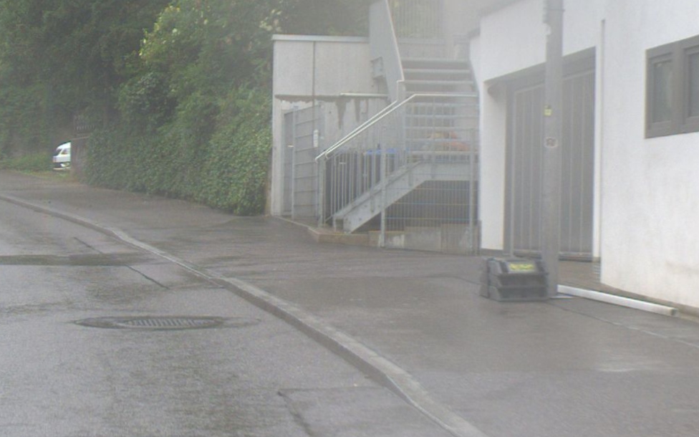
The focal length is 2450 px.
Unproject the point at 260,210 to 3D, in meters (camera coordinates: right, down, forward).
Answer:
(-1.42, -0.12, 39.17)

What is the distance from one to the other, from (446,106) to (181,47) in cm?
995

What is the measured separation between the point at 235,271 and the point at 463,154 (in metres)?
9.57

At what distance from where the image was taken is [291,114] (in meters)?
38.9

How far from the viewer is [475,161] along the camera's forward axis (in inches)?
1393

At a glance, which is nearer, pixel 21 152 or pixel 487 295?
pixel 487 295

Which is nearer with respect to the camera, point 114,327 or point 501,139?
point 114,327

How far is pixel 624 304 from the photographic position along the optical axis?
20.2 metres

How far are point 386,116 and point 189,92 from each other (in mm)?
9601

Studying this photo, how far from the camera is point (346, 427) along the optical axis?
41.8 ft

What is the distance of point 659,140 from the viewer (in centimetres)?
2050

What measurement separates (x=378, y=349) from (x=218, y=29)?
28551 mm

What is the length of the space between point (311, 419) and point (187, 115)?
34.4 m

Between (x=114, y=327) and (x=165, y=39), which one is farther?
(x=165, y=39)

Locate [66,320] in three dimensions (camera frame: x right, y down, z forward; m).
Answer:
(-2.28, 0.82, 19.68)

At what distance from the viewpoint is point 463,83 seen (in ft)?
120

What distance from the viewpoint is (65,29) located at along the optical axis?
162 ft

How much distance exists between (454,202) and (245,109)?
338 inches

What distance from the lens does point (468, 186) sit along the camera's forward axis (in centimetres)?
3548

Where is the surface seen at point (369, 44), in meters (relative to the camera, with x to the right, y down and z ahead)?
(0.31, -2.70, 38.28)

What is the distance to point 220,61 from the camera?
155 feet

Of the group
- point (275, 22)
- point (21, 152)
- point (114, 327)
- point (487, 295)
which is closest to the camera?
point (114, 327)

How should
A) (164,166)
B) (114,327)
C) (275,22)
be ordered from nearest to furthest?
(114,327)
(275,22)
(164,166)
